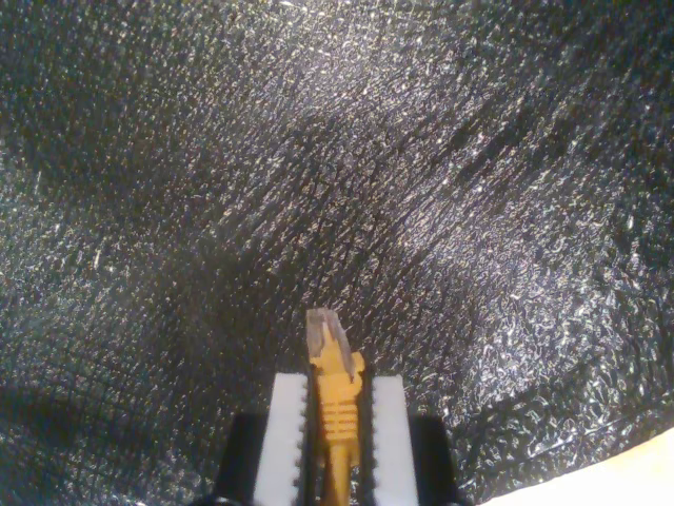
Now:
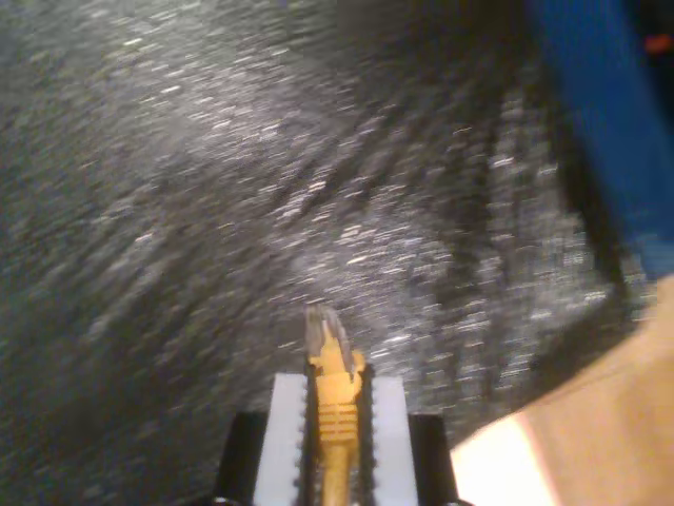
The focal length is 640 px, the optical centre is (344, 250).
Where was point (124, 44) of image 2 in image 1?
out of view
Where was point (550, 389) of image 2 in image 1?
out of view
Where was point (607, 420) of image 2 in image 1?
out of view
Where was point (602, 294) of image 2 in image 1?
out of view
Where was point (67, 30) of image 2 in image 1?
out of view
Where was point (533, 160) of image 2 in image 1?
out of view
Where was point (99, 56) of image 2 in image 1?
out of view
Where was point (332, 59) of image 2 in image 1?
out of view
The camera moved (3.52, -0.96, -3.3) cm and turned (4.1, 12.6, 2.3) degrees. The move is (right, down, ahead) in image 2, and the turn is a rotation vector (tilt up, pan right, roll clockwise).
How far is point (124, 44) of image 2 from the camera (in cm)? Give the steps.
In image 1: out of view, so can't triangulate
Depth ≈ 35.1 cm
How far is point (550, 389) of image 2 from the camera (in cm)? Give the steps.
In image 1: out of view, so can't triangulate
Depth ≈ 38.7 cm
